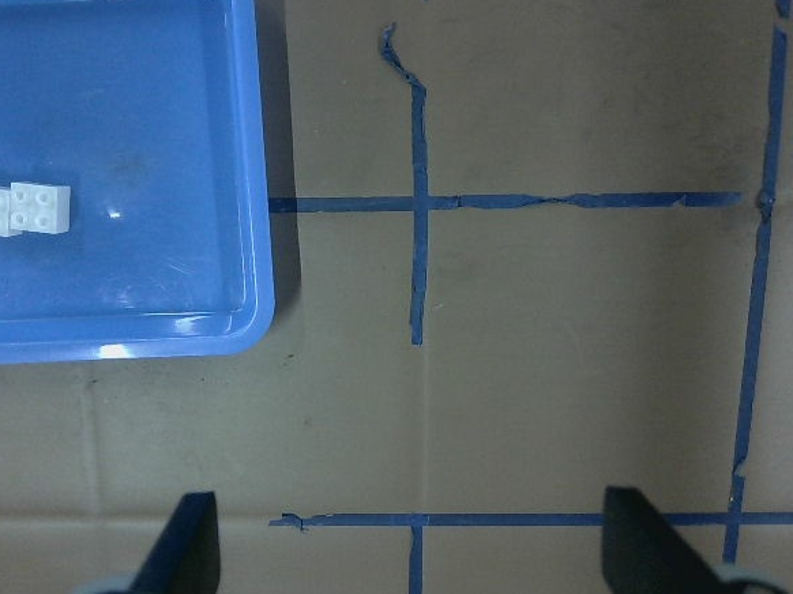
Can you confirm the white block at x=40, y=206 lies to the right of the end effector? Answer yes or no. no
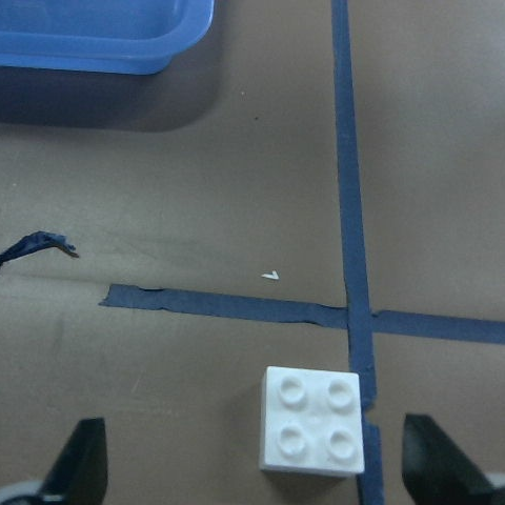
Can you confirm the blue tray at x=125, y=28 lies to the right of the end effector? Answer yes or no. no
